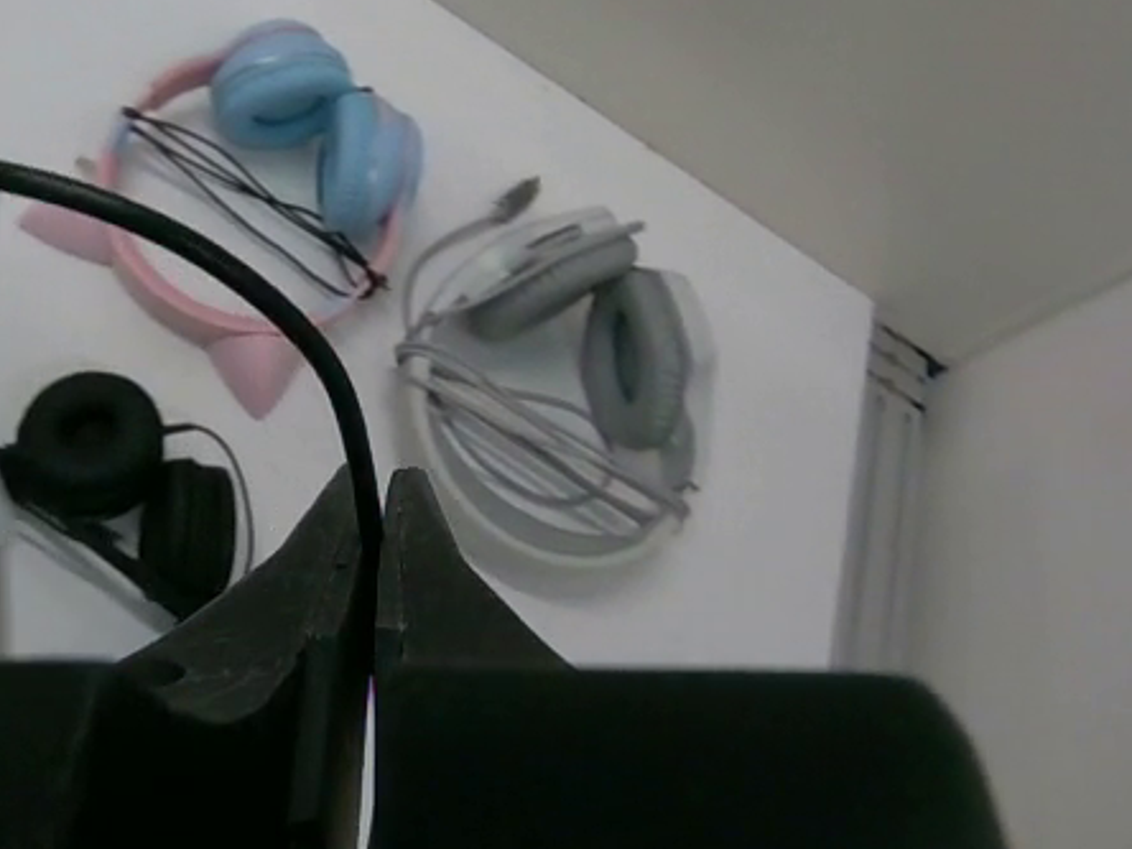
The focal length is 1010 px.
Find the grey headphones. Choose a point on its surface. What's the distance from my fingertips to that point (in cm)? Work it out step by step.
Where the fingertips would meet: at (380, 488), depth ~ 14.9 cm
Grey headphones: at (559, 483), depth ~ 61.4 cm
Forward = object depth - fingertip depth = 61.4 - 14.9 = 46.5 cm
Right of the fingertips ~ 9.1 cm
Down from the fingertips ~ 5.6 cm
Total distance = sqrt(forward**2 + right**2 + down**2) = sqrt(46.5**2 + 9.1**2 + 5.6**2) = 47.7 cm
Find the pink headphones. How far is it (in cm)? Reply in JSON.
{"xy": [286, 93], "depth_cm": 58.1}
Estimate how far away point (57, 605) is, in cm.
46.5
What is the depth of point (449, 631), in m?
0.084
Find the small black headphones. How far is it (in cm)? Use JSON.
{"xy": [82, 462], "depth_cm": 45.2}
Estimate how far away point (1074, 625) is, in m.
0.620
